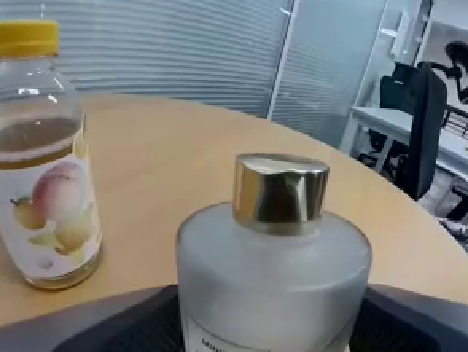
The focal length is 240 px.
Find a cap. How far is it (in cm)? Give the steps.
Pixel: (277, 191)
Edges: (235, 190), (322, 198)
Size in pixels = √((322 − 235)² + (198 − 190)²) = 87 px
Actual size ≈ 2.4 cm
Distance from the camera = focal length × actual size ÷ size in pixels = 240 × 2.4 ÷ 87 = 6.6 cm
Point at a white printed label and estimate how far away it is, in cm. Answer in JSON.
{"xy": [62, 217], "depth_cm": 11.3}
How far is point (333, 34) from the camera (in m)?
1.27
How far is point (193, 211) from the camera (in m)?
0.25
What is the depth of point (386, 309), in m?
0.06
